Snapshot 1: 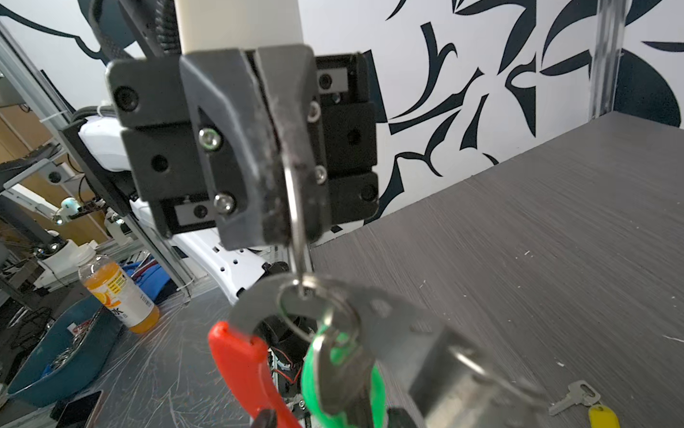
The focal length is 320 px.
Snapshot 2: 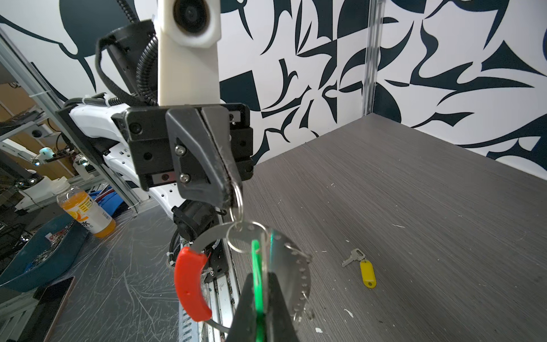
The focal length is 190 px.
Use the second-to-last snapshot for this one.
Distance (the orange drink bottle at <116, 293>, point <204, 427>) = 0.333 metres
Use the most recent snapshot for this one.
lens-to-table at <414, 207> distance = 0.451 metres
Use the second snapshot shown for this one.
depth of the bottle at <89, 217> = 0.585 metres
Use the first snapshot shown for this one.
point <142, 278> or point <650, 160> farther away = point <142, 278>
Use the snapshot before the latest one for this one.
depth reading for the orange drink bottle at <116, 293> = 0.613 metres
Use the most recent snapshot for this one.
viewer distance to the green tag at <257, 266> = 0.079 metres
